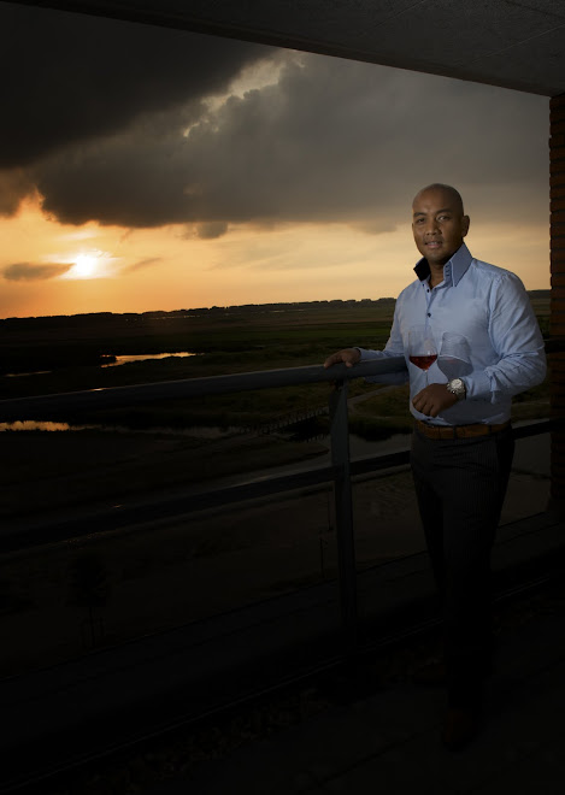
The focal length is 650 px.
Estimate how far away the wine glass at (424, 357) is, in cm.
188.9
